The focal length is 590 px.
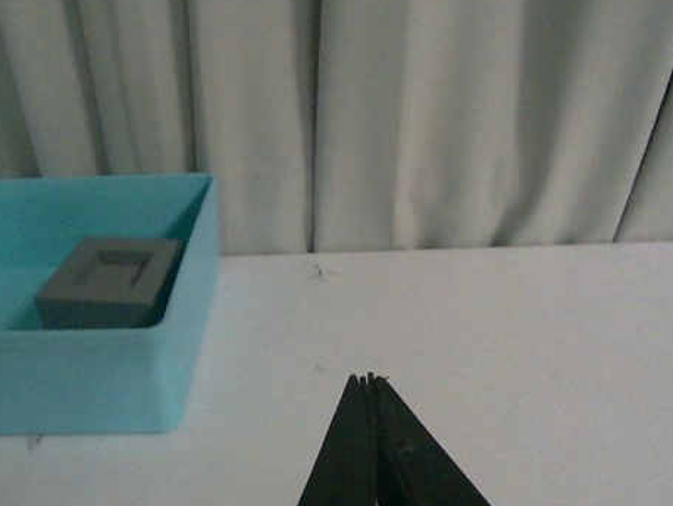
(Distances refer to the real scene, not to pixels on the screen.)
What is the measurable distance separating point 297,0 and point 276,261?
0.251 metres

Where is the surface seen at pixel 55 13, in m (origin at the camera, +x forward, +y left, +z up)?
(0.474, 0.236, 0.201)

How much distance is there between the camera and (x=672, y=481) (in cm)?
39.0

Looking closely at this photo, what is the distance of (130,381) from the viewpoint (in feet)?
1.227

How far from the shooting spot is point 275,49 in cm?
50.4

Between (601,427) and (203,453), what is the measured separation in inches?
11.11

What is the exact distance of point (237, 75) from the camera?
1.663 ft

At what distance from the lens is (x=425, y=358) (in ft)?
1.595

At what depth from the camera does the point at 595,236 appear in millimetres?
630

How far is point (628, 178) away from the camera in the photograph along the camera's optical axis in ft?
1.930

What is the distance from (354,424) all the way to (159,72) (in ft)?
1.574

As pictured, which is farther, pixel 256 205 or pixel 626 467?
pixel 256 205

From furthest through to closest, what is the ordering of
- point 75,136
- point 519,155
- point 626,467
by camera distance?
1. point 519,155
2. point 75,136
3. point 626,467

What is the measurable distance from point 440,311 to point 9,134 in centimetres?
43.7

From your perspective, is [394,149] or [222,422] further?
[394,149]

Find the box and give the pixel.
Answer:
(18, 384)

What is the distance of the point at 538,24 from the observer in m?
0.513

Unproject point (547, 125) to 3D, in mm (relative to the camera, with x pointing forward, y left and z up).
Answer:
(559, -196, 118)
